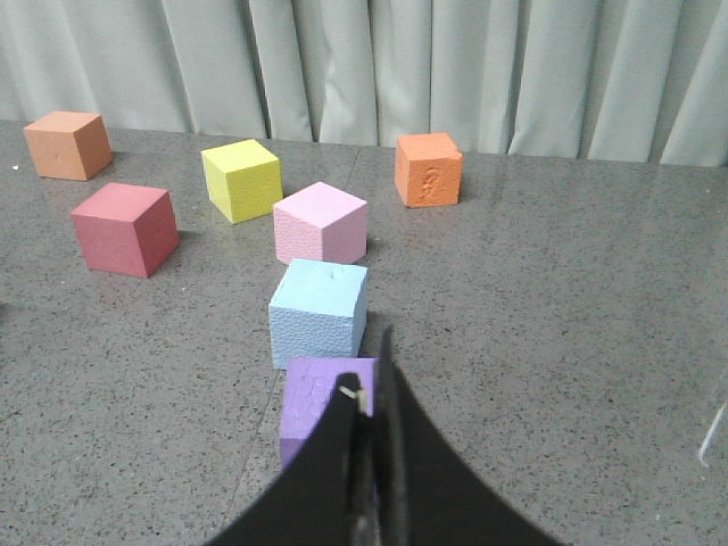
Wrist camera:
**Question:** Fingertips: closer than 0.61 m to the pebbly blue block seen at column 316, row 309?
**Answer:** Yes

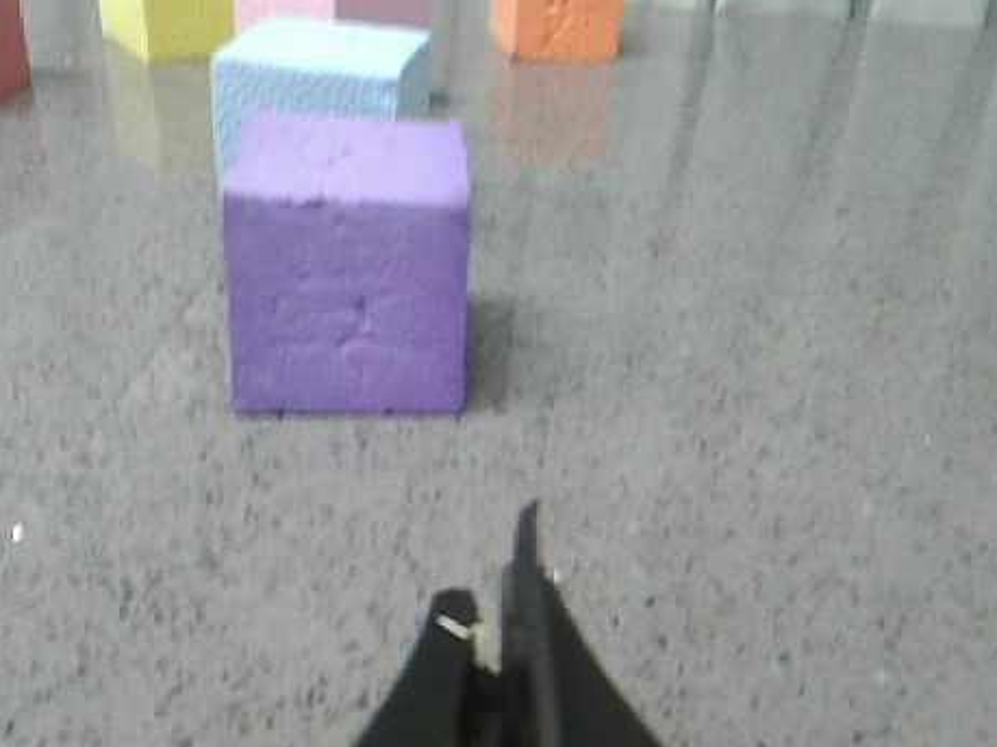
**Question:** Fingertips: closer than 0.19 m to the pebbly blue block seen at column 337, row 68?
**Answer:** No

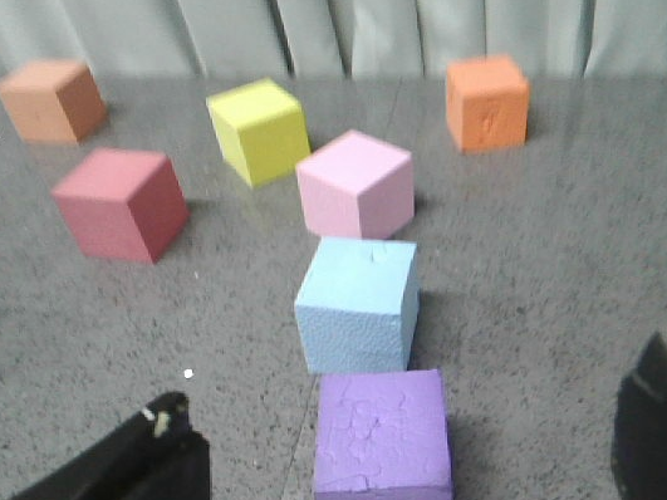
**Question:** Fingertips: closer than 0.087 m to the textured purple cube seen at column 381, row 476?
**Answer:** No

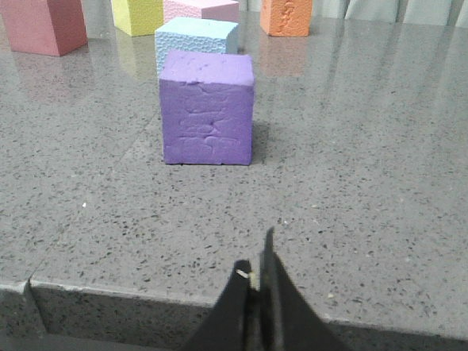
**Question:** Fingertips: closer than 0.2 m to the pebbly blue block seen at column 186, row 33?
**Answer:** No

